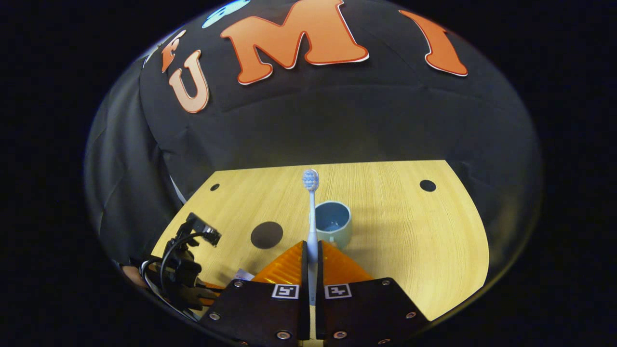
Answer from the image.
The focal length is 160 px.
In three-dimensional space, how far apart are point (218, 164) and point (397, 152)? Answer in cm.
80.8
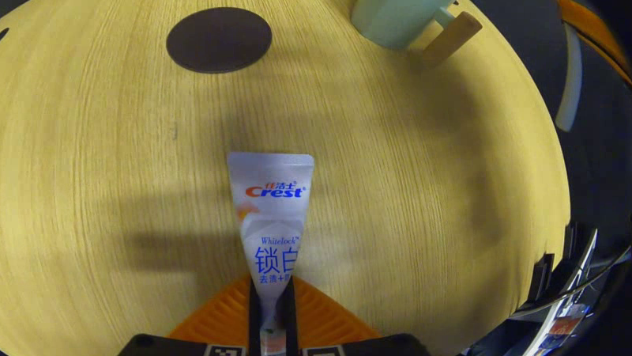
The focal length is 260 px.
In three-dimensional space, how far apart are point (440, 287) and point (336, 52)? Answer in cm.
24.8
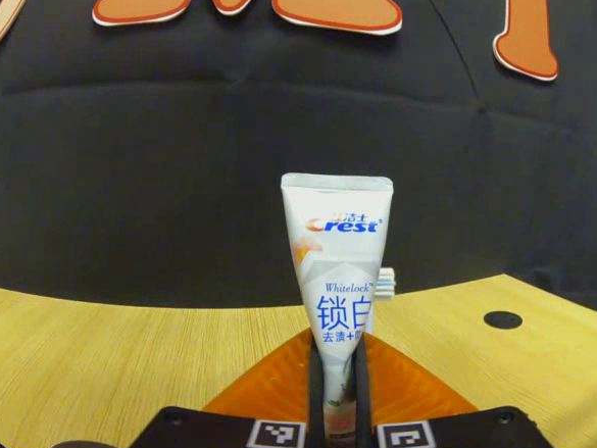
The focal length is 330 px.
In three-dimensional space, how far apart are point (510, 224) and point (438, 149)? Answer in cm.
23.5
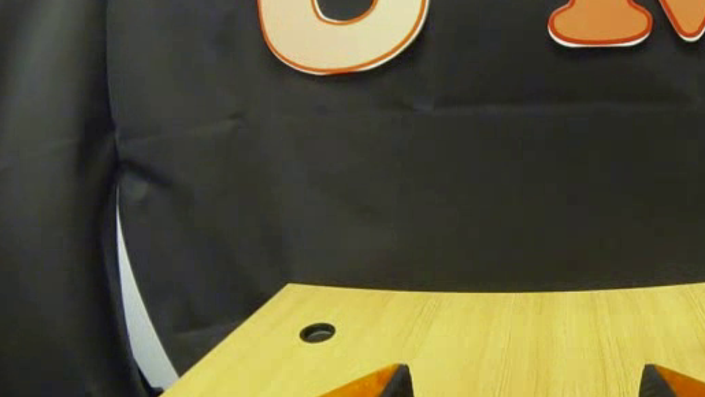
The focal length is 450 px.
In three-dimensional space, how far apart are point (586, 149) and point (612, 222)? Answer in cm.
13.2
